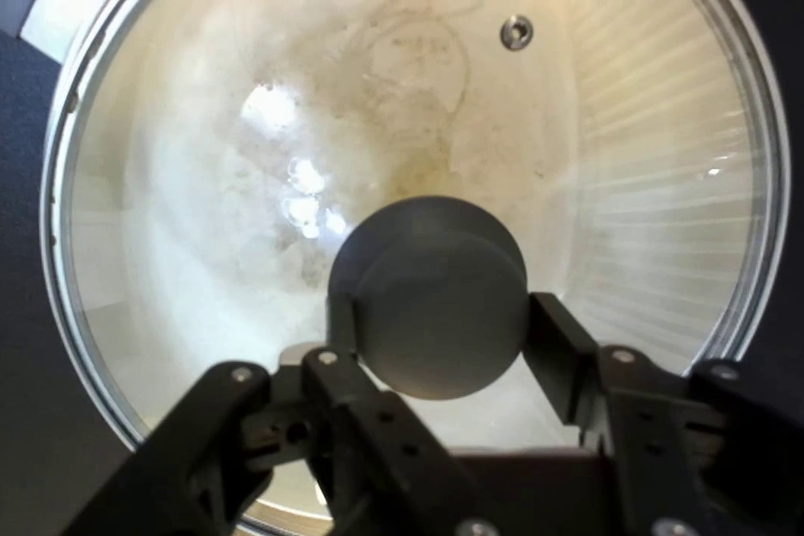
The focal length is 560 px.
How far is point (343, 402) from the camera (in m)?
0.101
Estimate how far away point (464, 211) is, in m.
0.167
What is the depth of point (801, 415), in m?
0.106
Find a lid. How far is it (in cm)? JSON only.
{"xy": [265, 115], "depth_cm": 25.3}
